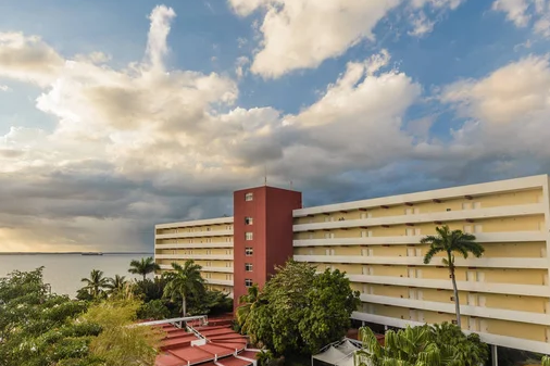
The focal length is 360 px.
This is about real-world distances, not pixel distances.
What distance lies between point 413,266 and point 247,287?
20345mm

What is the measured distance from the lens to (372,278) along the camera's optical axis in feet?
133

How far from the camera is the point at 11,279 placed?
16679 mm

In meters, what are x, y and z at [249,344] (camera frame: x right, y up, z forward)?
(-2.58, -16.16, 35.69)

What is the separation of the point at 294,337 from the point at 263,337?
306cm

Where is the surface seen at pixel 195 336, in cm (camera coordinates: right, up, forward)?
(-841, -1612, 3732)

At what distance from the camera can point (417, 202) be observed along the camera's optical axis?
38.0m

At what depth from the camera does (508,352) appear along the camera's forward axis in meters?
35.9

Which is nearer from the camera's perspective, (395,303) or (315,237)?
(395,303)

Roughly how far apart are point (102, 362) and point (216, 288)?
46.0 metres

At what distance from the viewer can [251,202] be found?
47.6 m

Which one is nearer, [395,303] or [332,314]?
[332,314]

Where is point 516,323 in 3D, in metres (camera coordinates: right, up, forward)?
(19.99, -11.68, 30.95)

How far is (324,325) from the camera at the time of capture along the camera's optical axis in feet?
102

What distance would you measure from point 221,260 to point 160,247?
21.0 metres

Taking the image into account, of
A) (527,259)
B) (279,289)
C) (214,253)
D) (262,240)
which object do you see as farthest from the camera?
(214,253)

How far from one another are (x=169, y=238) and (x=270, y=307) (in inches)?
1731

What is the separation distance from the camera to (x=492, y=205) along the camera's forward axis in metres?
32.9

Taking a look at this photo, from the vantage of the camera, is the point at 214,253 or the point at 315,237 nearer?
the point at 315,237

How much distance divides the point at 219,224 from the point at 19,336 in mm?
48156

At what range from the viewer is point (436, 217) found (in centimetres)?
3573

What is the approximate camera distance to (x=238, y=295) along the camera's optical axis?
1859 inches

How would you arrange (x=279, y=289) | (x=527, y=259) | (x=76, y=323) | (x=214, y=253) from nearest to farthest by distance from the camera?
1. (x=76, y=323)
2. (x=527, y=259)
3. (x=279, y=289)
4. (x=214, y=253)
